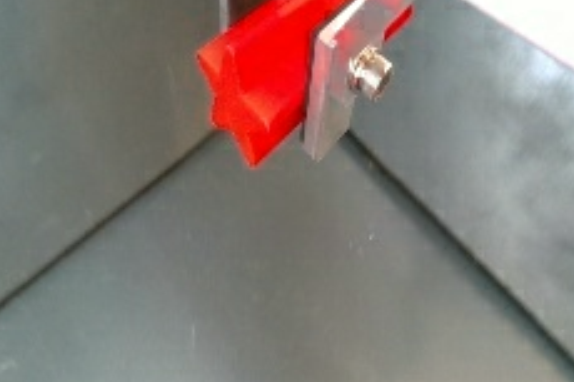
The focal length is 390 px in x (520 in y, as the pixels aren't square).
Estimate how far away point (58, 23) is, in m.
0.252
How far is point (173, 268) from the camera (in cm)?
27.3
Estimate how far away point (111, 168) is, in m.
0.278
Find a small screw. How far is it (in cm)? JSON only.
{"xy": [370, 73], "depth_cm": 11.1}
